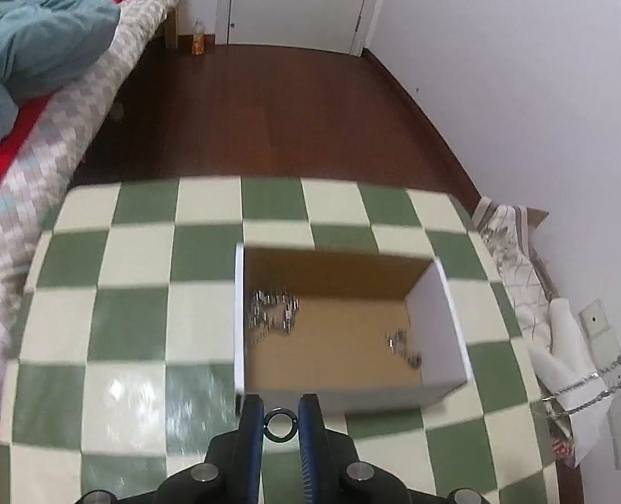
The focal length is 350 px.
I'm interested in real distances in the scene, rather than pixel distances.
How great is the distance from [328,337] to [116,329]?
0.198m

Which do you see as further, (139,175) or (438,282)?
(139,175)

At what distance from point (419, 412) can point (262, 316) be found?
0.172 meters

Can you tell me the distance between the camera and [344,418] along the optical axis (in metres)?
0.274

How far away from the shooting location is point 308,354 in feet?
0.994

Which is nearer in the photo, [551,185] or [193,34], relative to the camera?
[551,185]

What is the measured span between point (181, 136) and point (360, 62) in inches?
56.31

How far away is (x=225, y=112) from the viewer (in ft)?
4.444

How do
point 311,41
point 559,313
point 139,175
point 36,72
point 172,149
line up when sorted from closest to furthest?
point 36,72
point 559,313
point 139,175
point 172,149
point 311,41

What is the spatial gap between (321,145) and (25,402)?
1.270m

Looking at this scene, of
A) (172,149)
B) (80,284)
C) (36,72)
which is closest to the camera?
(80,284)

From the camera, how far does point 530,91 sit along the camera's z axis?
0.901 metres

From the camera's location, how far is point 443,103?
1.397 metres

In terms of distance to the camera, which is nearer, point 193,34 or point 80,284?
point 80,284

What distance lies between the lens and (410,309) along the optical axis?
1.139ft

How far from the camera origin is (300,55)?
1942 millimetres

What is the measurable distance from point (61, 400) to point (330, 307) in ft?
0.879

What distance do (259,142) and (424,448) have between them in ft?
3.867

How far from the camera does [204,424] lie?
246 mm

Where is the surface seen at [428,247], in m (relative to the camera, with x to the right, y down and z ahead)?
(0.147, -0.009, 0.423)

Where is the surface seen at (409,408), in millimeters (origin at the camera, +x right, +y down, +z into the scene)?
(95, 140, 290)

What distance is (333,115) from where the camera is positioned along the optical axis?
1497 mm

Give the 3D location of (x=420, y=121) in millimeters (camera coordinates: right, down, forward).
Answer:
(539, -648, 1575)
